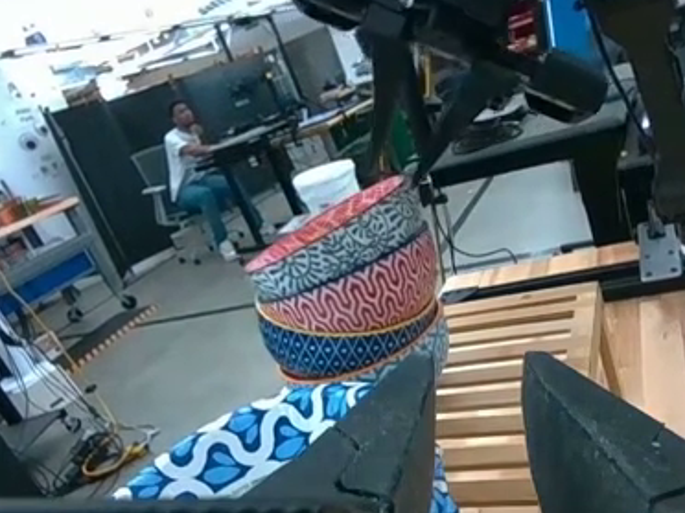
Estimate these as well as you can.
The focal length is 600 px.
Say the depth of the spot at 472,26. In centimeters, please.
31.4 cm

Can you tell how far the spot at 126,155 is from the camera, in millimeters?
5386 mm

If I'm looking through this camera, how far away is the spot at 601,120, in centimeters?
108.6 cm

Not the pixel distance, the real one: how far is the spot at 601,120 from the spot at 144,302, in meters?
4.363 m

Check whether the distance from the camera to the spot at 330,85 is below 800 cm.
yes

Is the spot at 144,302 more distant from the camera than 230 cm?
yes

